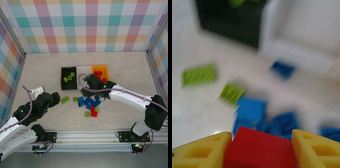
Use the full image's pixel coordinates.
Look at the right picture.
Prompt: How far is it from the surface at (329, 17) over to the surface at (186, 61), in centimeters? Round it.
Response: Looks like 27 cm.

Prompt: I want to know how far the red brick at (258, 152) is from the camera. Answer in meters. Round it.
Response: 0.08 m from the camera.

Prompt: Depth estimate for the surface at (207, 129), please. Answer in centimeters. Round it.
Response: The surface at (207, 129) sits about 25 cm away.

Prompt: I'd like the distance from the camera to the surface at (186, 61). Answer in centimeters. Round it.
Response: Estimated at 28 cm.

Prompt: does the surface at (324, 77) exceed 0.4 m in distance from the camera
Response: Nope

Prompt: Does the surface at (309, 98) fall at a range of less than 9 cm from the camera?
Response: Nope

